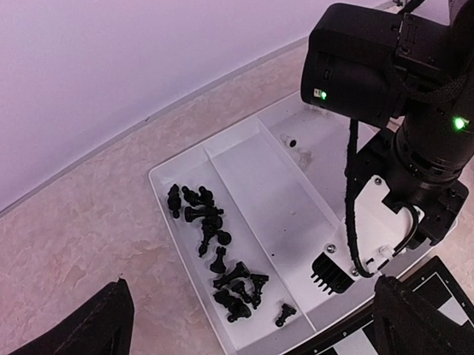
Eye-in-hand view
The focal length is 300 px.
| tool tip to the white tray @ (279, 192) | 27 cm |
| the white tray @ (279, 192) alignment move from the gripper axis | right 4 cm, then down 12 cm |
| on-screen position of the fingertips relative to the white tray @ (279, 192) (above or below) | below |
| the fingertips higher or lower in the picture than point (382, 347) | higher |
